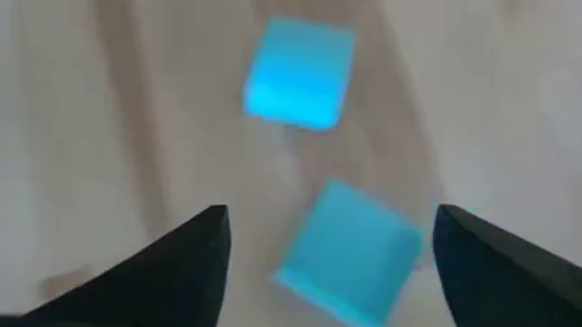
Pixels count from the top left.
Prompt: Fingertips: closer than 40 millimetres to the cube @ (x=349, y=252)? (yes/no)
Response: Yes.

